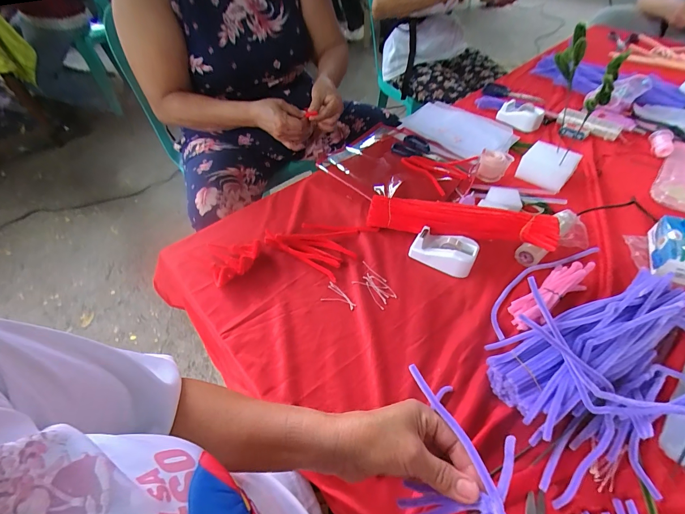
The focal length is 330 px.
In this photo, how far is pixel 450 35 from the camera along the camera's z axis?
112.5 cm

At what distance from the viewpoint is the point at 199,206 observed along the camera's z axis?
0.758 metres

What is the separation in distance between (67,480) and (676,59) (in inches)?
73.16

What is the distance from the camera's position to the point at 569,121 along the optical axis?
836 millimetres

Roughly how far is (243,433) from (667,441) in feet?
1.536

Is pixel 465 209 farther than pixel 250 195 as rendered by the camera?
No

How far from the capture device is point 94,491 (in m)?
0.151

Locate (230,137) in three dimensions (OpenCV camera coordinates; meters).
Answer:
(-0.293, -0.311, 0.853)

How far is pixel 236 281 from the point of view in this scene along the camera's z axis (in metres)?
0.540

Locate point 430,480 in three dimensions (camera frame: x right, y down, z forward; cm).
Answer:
(6.9, 17.4, 25.5)

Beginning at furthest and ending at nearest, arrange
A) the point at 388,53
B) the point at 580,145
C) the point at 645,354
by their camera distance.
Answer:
the point at 388,53 > the point at 580,145 > the point at 645,354

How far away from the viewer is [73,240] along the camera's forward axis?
162.7cm

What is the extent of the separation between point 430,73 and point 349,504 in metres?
1.221

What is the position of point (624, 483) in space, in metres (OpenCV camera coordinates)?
(0.309, 0.248, 0.359)

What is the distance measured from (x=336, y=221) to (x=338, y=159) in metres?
0.205

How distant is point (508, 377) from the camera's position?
40.3 cm

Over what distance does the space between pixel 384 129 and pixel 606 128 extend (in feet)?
1.782

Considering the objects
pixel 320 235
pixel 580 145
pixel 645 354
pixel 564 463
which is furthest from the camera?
pixel 580 145

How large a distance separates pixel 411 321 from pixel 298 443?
27.0 centimetres

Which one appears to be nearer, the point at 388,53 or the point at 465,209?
the point at 465,209

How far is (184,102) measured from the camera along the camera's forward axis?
28.71 inches

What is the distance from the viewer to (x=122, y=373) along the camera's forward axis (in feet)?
0.884
